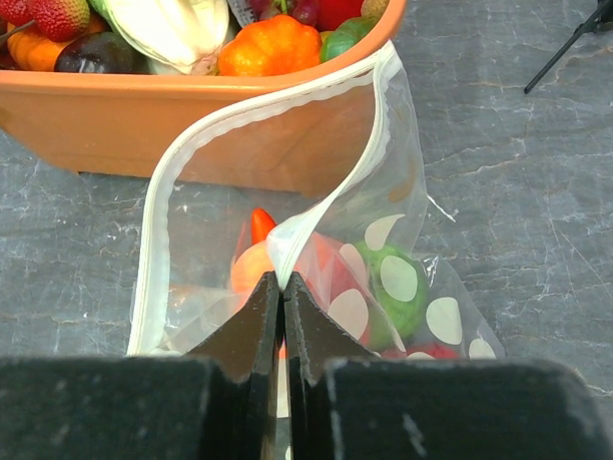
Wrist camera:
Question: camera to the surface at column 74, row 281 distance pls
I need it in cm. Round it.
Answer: approximately 38 cm

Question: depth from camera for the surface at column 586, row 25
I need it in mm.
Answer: approximately 395 mm

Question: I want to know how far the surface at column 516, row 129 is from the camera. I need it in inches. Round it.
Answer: approximately 16 in

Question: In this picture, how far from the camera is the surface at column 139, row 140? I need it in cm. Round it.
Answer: approximately 33 cm

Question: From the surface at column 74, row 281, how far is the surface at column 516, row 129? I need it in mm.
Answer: approximately 424 mm

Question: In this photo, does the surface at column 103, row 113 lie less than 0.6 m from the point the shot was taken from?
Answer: yes

